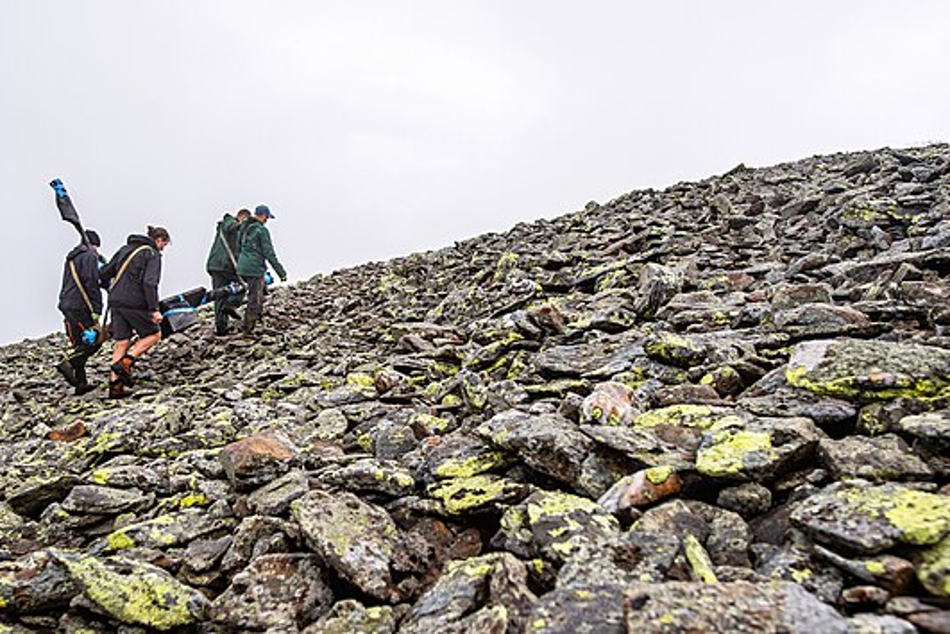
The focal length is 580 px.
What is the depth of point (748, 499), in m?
3.432
